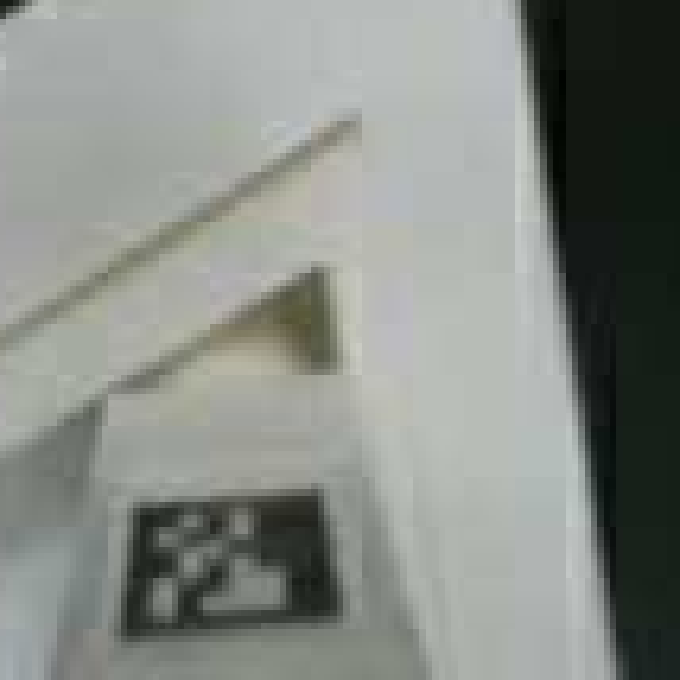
- How far away does the spot at <187, 530> sit from the point where this was shot? (in mm)
- 101 millimeters
- How far away does the spot at <206, 454> sit from the point where this was shot? (in mm)
- 113 millimeters
- How far away does the spot at <200, 73> sit from the point where this was shot? (in mm)
- 120 millimeters
- How far away does the spot at <251, 543> sit from the point where this was shot? (in mm)
- 99 millimeters
- How far away does the spot at <54, 346> sit from the point where this was shot? (in mm)
- 122 millimeters
- How far away does the spot at <251, 181> sit from the point where this was shot? (in mm)
- 123 millimeters
